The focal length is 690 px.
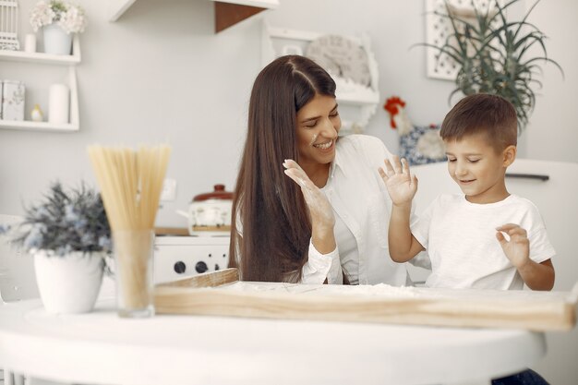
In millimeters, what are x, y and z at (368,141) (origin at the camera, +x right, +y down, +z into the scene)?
(247, -157, 2145)

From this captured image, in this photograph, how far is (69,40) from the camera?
287 centimetres

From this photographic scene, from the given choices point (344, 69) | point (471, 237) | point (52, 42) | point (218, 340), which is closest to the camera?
point (218, 340)

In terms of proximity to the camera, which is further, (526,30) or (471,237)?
(526,30)

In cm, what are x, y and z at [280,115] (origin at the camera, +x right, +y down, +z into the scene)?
(-2, -21, 191)

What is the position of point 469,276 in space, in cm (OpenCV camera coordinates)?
(41, 19, 159)

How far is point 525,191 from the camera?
2910mm

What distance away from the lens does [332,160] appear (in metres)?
2.03

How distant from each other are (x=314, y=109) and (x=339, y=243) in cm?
39

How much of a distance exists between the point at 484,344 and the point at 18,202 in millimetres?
2447

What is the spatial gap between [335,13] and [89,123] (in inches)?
53.7

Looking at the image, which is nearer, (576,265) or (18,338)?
(18,338)

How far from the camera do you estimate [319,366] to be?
2.29 ft

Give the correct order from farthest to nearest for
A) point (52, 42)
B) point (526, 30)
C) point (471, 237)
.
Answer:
point (526, 30)
point (52, 42)
point (471, 237)

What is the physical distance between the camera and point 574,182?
3006 mm

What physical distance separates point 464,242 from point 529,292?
0.42 m

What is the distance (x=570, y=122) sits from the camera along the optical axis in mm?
4164

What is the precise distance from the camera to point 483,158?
1.62 m

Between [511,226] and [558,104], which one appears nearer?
[511,226]

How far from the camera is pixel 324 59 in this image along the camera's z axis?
3367 millimetres

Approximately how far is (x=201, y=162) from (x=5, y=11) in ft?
3.37

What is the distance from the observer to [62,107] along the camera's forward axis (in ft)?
9.28

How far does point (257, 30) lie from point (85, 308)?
2492 millimetres
